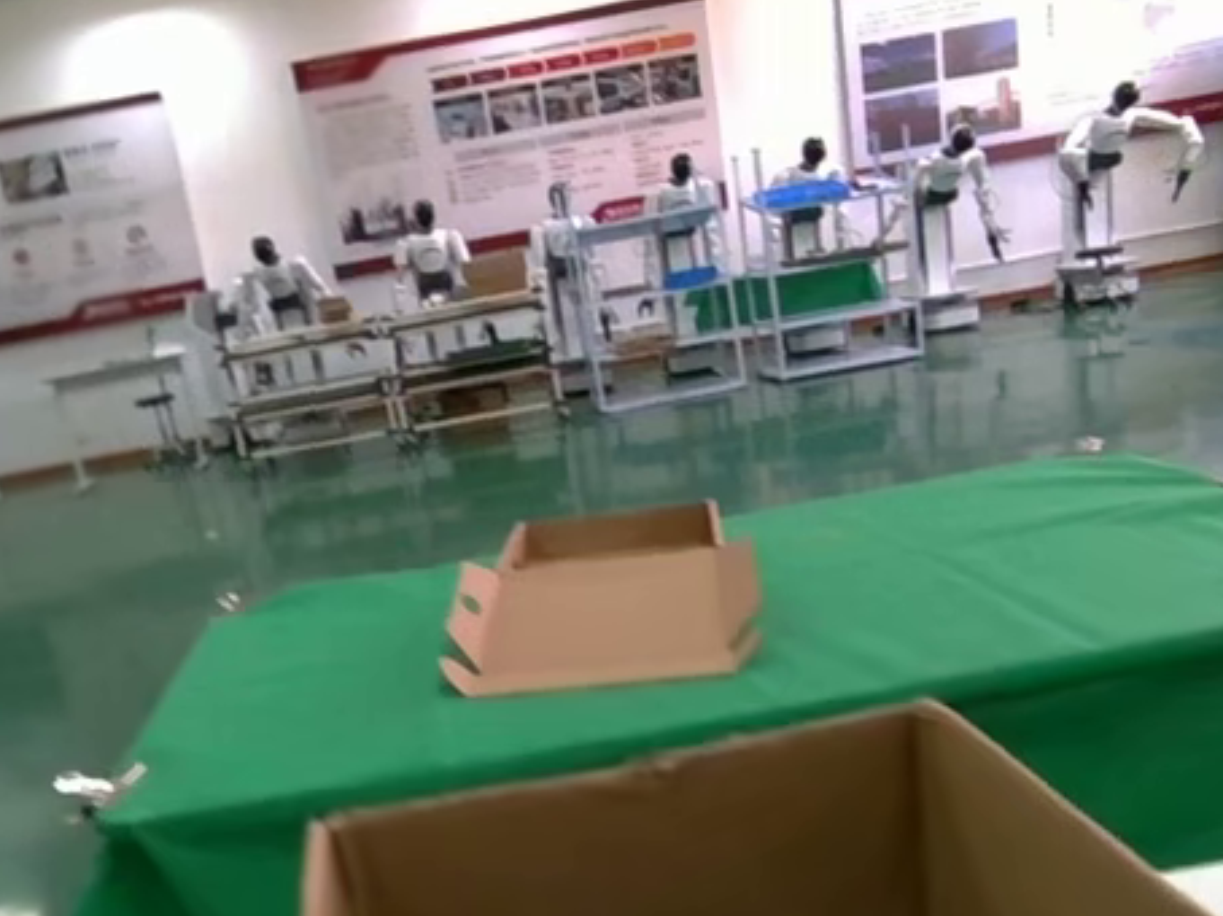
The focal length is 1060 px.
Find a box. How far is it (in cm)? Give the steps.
Pixel: (634, 594)
Opposite edges: (450, 614), (758, 583)
Apparent size = √((758 - 450)² + (614 - 583)²) = 310 px
Real size ≈ 29.7 cm
Distance from the camera = focal length × real size / apparent size = 1060 × 29.7 / 310 = 101.6 cm
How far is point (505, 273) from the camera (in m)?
7.034
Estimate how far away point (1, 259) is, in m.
7.484
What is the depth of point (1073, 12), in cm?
749.0
